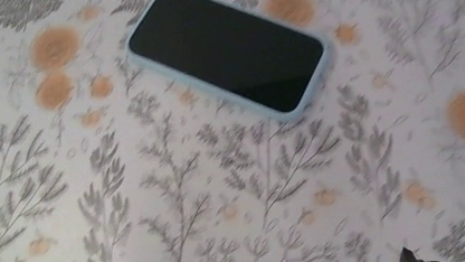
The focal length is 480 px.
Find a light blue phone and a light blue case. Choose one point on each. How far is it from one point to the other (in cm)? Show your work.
Light blue phone: at (221, 49), depth ~ 37.3 cm
Light blue case: at (287, 117), depth ~ 35.5 cm
Offset in the image plane ~ 7.3 cm
Depth offset = 37.3 - 35.5 = 1.8 cm
Distance = sqrt(offset in the image plane**2 + depth offset**2) = sqrt(7.3**2 + 1.8**2) = 7.5 cm
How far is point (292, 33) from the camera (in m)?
0.38
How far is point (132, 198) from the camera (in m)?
0.34
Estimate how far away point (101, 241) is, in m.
0.33
